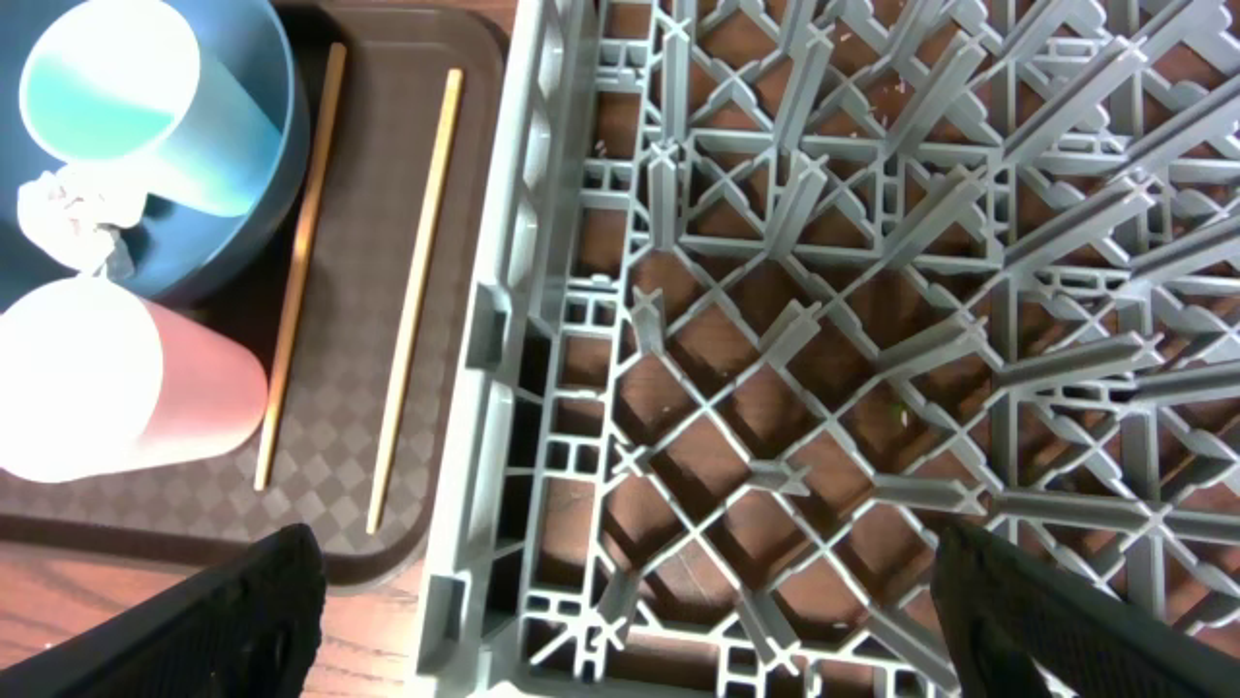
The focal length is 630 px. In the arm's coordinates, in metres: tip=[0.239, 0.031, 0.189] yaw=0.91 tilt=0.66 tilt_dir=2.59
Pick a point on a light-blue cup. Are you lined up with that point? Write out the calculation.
Light-blue cup: at (136, 105)
Going straight down, the gripper lands at: (654, 519)
Gap right in the image ≈ -0.234 m
Gap up in the image ≈ 0.183 m
Image right, in the arm's axes = (cos(yaw), sin(yaw)) = (cos(0.91), sin(0.91)) = (0.614, 0.790)
Image up, in the arm's axes = (-sin(yaw), cos(yaw)) = (-0.790, 0.614)
Move = gap right × image right + gap up × image up = -0.234 × (0.614, 0.790) + 0.183 × (-0.790, 0.614) = (-0.288, -0.072) m
New position = tip + move = (0.239, 0.031) + (-0.288, -0.072) = (-0.049, -0.041) m
Distance to move = √((-0.288)² + (-0.072)²) = 0.297 m
Lined up (within 0.02 m)? 0.297 ≥ 0.02, so no
